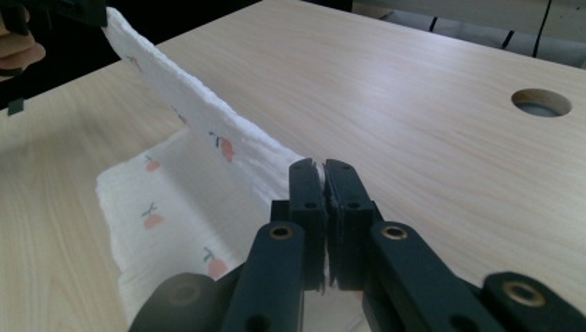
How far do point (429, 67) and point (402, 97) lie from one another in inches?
2.97

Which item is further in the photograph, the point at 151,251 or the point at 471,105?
the point at 471,105

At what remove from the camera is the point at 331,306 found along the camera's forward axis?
19.5 cm

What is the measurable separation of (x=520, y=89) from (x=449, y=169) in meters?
0.151

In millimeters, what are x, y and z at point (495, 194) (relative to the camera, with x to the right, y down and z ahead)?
(160, 23, 236)

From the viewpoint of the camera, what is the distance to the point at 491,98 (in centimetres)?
31.5

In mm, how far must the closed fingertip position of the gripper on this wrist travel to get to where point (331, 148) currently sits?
191

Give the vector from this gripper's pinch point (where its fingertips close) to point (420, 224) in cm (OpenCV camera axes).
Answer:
(8.8, 3.8, 11.4)

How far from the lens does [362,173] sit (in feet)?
0.888

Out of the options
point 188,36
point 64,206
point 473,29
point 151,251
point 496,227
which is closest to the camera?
point 496,227

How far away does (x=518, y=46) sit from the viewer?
4.810 feet

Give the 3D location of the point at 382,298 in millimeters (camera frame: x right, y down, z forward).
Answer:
(20, 30, 68)

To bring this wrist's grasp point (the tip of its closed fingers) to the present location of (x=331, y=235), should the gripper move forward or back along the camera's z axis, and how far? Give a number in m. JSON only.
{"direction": "back", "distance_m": 0.028}

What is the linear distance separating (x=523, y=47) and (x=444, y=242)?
1.721m

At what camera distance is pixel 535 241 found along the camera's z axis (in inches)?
8.11

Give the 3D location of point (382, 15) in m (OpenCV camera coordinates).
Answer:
(0.591, -0.988, 1.972)

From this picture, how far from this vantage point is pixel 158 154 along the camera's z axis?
331mm

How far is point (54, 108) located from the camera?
1.457 ft

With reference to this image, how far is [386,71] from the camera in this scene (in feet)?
1.257

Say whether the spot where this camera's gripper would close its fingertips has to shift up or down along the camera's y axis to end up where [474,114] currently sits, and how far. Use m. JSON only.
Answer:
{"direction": "up", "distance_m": 0.059}

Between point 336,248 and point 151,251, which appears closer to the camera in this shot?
point 336,248

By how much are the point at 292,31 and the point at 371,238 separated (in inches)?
20.08

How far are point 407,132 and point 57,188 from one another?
14.51 inches

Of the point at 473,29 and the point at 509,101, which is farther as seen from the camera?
the point at 473,29

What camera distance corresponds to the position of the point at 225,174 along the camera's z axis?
29.4 centimetres

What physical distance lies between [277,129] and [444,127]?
17.1cm

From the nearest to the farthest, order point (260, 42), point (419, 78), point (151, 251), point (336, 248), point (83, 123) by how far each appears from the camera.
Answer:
point (336, 248) → point (151, 251) → point (419, 78) → point (83, 123) → point (260, 42)
